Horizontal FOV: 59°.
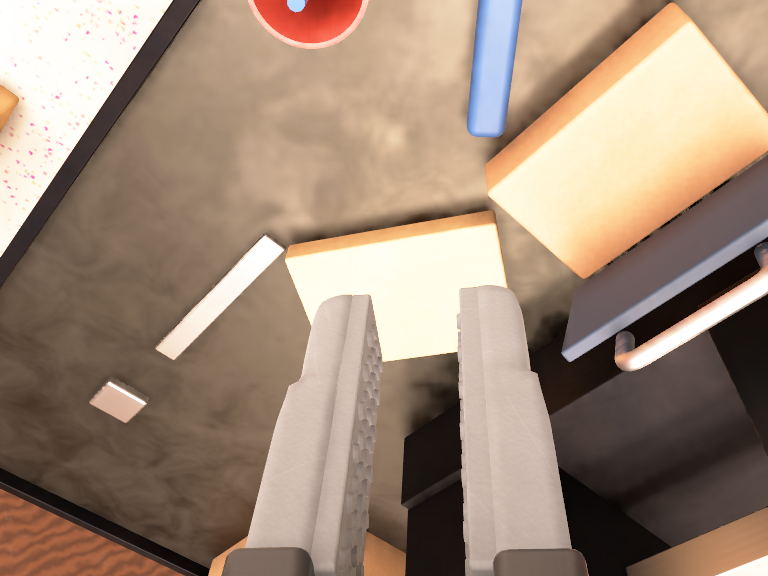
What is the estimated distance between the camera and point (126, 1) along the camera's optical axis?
1344 mm

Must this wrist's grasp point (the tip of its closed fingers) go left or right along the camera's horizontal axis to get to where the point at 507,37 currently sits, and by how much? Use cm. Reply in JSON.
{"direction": "right", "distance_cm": 8.0}

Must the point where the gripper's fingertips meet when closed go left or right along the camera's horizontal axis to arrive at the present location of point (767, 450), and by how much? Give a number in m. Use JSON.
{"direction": "right", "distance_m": 0.228}

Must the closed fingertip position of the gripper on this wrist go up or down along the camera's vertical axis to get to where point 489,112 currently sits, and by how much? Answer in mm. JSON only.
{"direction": "up", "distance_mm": 139}

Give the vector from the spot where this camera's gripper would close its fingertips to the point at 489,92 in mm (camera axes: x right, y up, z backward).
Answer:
(72, 152, -375)

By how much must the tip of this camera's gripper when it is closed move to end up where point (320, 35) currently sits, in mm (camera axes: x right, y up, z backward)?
(-43, 153, -263)

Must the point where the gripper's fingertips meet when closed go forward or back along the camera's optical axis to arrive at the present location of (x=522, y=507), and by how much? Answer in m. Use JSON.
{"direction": "back", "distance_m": 0.045}

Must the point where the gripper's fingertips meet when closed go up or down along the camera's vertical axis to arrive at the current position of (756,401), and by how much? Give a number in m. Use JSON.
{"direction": "down", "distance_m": 0.067}

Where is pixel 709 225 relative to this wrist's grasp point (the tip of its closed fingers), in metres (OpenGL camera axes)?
(0.213, 0.049, -0.329)

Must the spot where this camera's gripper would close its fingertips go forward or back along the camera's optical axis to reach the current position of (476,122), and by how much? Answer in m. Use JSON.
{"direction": "forward", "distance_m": 0.390}

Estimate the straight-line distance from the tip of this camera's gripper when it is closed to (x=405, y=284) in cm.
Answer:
48.6

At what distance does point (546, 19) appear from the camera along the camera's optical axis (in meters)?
0.492

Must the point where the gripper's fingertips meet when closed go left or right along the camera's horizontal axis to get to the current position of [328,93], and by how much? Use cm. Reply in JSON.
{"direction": "left", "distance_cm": 5.0}

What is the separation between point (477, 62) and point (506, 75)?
0.023m

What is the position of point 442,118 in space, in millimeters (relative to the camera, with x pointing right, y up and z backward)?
(47, 135, -543)

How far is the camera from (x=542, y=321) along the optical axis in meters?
0.664

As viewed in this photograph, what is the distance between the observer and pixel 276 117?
55.1cm

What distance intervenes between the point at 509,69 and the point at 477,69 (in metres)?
0.023

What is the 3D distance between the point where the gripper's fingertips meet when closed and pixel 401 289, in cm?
49.0

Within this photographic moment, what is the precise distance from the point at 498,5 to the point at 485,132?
0.094 m
